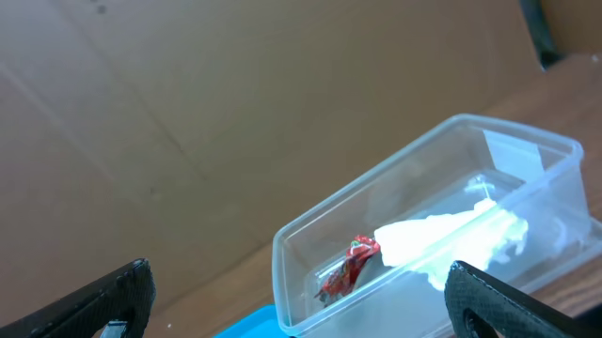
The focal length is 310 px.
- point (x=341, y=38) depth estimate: 54.6 cm
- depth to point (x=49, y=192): 59.0 cm
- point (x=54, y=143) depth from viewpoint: 56.1 cm
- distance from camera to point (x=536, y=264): 30.1 cm
